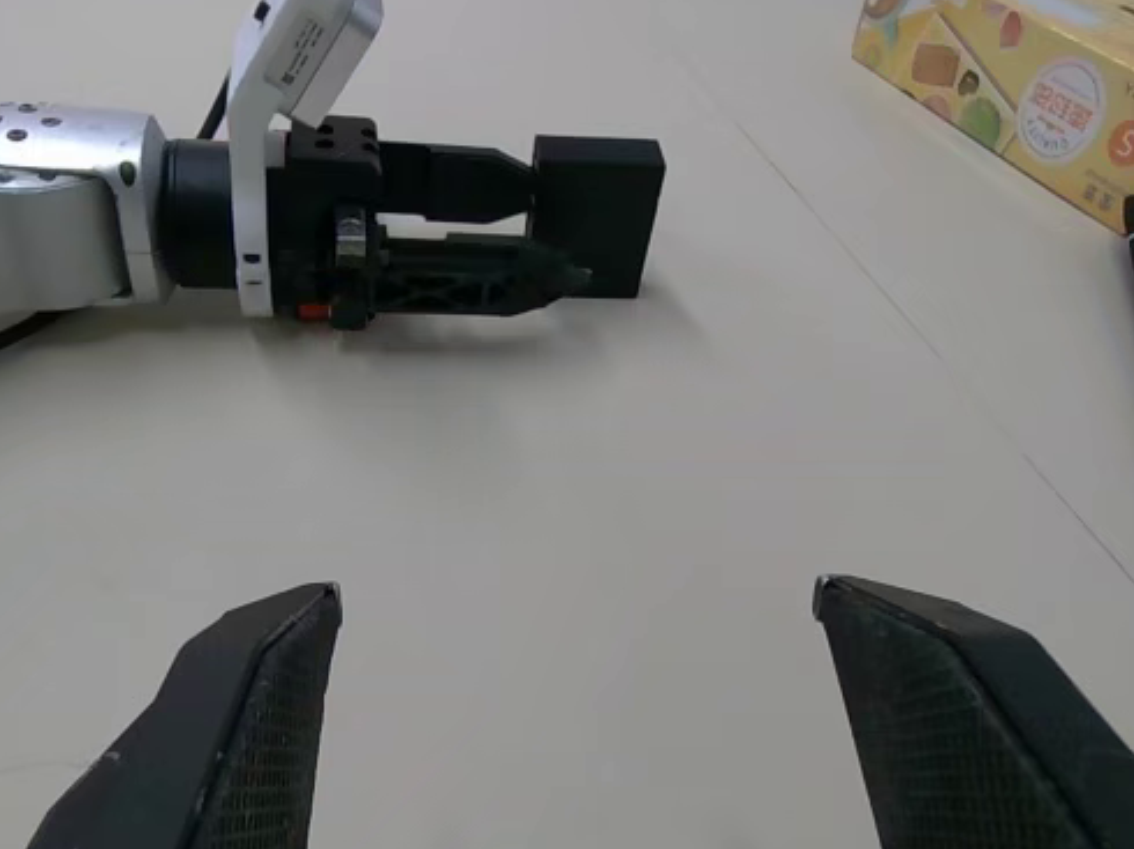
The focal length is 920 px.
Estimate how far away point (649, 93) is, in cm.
46.8
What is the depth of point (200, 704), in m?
0.07
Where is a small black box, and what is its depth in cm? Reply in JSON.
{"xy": [600, 186], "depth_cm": 30.4}
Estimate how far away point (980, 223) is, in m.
0.40
